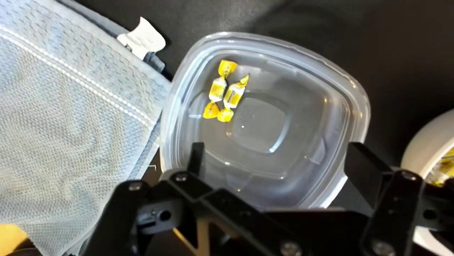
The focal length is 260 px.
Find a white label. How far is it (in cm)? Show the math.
Location: (142, 41)
Edge pixels: (131, 51), (154, 28)
Size in pixels = √((154 - 131)² + (51 - 28)²) = 33 px
True size ≈ 3.2 cm
Depth = focal length · true size / size in pixels = 260 · 3.2 / 33 = 25.2 cm
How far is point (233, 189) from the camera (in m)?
0.286
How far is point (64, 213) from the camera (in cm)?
34.2
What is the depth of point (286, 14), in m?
0.243
